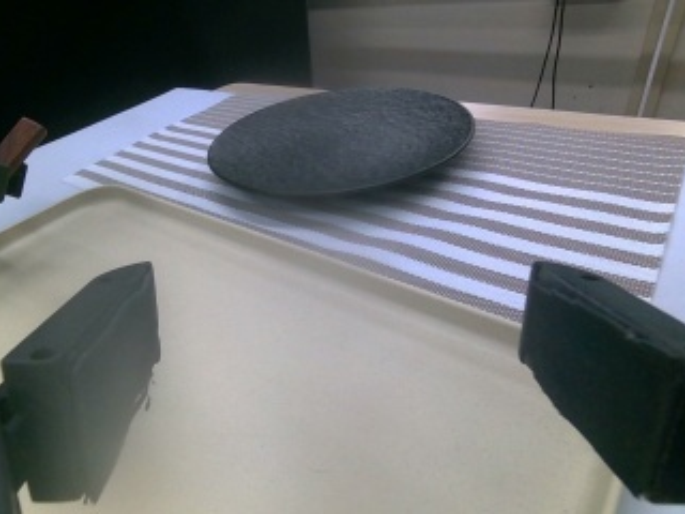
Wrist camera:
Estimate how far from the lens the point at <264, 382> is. 7.8 in
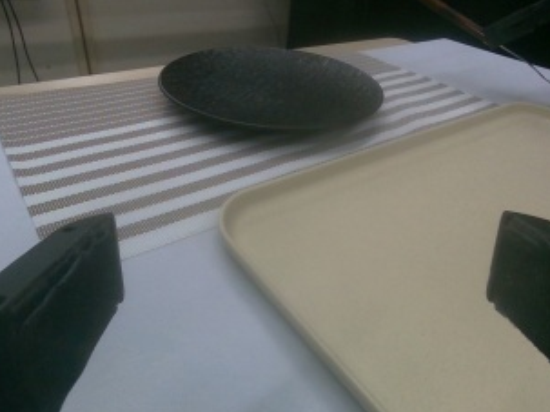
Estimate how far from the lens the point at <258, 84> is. 15.8 in
